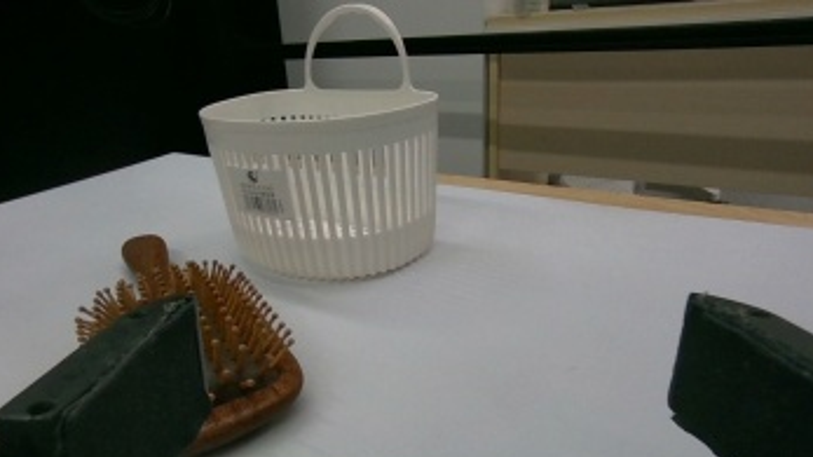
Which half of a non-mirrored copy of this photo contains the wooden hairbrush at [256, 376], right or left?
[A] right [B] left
B
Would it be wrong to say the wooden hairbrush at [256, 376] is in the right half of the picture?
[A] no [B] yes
B
